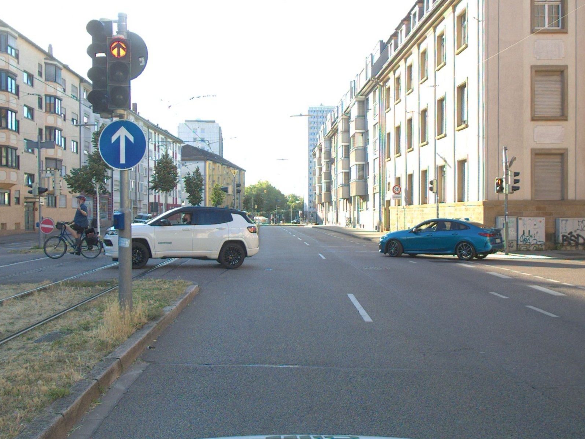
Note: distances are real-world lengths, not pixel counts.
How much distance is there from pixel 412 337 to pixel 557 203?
20361 millimetres

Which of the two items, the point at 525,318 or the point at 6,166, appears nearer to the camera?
the point at 525,318

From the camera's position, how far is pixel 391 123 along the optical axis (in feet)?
141

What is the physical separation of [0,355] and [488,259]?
17.8 m

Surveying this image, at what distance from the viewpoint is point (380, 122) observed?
46479 mm

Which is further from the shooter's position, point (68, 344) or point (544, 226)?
point (544, 226)

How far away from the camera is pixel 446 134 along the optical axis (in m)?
30.6

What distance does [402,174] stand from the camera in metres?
39.8

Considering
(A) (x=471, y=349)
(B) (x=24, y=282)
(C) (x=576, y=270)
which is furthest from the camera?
(C) (x=576, y=270)

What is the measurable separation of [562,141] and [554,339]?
2015 cm

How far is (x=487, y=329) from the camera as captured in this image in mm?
8206

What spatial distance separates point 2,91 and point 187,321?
43015 millimetres

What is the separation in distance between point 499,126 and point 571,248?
570cm

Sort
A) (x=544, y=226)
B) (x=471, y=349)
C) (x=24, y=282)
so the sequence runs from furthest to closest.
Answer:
1. (x=544, y=226)
2. (x=24, y=282)
3. (x=471, y=349)

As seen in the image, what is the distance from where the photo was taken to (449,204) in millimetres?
29685

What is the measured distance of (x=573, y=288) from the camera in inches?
499

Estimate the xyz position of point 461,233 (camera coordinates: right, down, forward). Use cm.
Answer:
(588, 46, 2072)

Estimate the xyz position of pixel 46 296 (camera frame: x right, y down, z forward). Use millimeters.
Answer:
(-4564, 1360, 10885)

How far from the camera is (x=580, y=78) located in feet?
83.3

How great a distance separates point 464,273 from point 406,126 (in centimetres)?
2456

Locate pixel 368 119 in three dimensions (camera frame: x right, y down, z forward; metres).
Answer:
(6.68, -8.39, 51.82)

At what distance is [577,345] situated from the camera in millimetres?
7341

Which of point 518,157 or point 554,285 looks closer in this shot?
point 554,285
